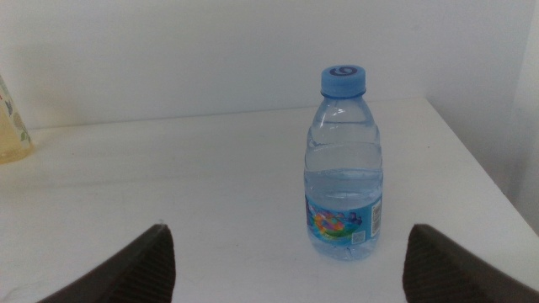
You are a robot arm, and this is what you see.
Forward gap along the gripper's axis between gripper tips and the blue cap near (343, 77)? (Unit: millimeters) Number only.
154
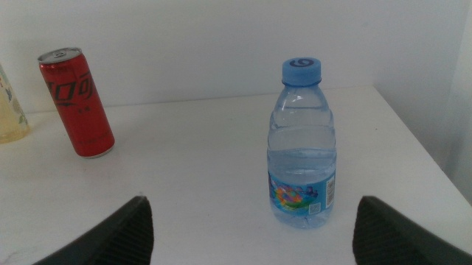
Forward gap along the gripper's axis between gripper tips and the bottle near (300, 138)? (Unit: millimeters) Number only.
162
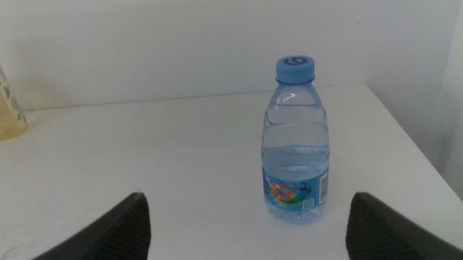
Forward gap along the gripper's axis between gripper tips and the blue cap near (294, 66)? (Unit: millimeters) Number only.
153
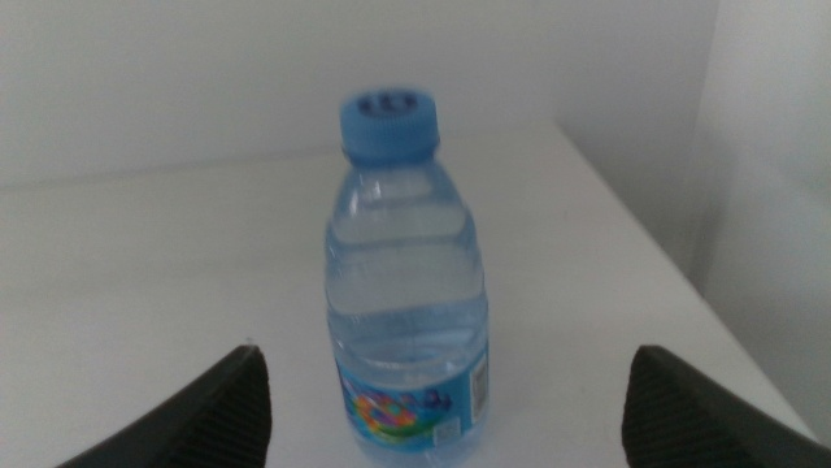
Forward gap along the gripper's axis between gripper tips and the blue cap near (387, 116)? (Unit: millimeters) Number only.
69
